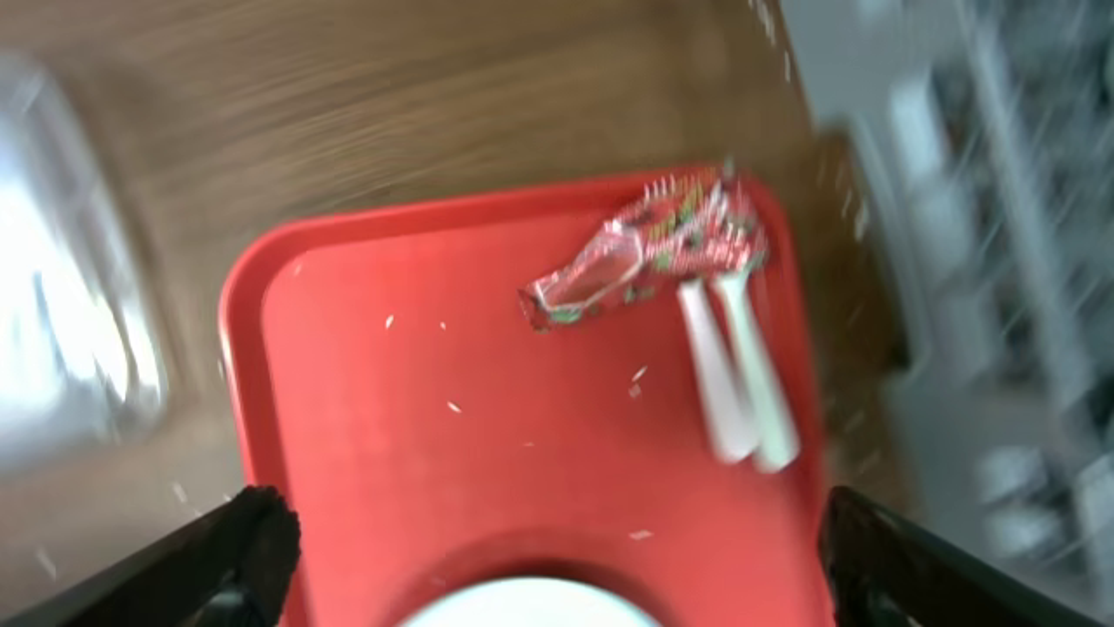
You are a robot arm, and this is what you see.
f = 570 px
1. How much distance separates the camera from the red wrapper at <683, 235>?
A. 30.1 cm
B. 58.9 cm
A
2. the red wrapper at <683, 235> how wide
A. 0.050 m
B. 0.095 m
A
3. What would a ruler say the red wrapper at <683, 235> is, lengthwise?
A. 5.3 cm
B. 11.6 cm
B
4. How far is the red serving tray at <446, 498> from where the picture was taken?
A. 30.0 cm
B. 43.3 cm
A
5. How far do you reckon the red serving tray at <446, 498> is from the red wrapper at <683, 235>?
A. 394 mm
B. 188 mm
B
